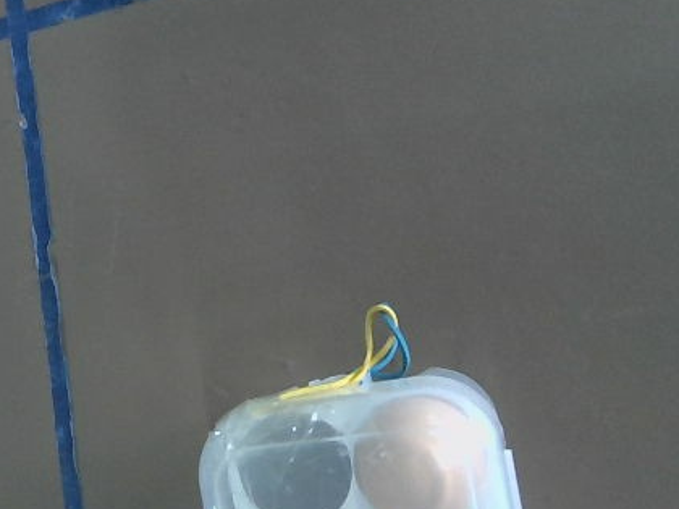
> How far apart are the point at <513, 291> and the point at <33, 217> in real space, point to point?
21.3 cm
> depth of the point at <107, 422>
32.6 cm
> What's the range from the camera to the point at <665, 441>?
27.7 cm
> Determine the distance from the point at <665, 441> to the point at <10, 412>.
27.7 cm
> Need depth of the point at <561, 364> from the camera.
28.4 cm
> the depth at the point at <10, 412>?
33.8 cm
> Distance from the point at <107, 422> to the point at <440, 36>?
21.6 cm
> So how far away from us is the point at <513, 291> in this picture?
28.8 cm
